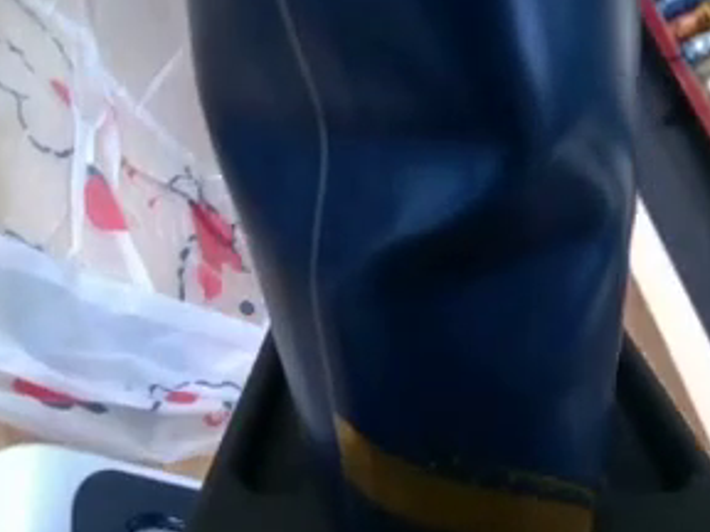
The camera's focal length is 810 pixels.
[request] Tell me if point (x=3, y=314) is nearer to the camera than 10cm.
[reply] no
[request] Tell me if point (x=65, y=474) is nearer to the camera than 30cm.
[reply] yes
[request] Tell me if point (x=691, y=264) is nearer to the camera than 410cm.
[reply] yes
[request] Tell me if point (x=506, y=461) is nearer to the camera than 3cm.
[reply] no
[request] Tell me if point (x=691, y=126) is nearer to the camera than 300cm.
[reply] yes
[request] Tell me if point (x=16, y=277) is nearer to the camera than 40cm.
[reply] yes
